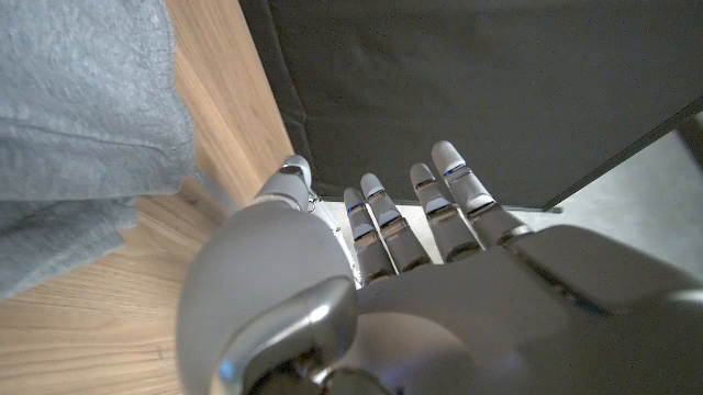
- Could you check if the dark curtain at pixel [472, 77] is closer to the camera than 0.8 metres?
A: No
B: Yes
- B
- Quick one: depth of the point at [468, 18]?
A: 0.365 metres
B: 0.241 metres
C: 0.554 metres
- A
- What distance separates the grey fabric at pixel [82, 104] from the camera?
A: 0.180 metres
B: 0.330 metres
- A
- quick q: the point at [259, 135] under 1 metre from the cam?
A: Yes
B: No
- A
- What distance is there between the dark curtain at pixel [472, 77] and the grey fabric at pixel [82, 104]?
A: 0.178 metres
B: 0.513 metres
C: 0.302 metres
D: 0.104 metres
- B
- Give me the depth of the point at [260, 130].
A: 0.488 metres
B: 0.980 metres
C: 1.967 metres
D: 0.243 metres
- A
